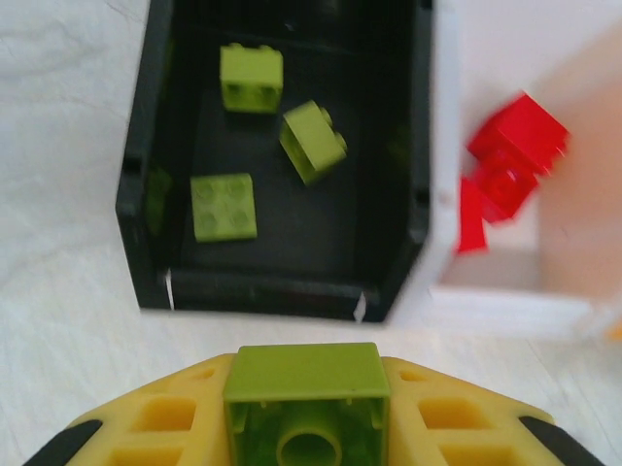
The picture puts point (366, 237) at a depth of 0.205 m.
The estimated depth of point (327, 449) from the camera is 0.076 m.
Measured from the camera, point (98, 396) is 0.198 m away.
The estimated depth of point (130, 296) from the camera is 0.207 m.
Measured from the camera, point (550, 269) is 0.232 m away.
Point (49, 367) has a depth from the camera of 0.196 m.
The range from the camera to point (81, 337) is 0.201 m.
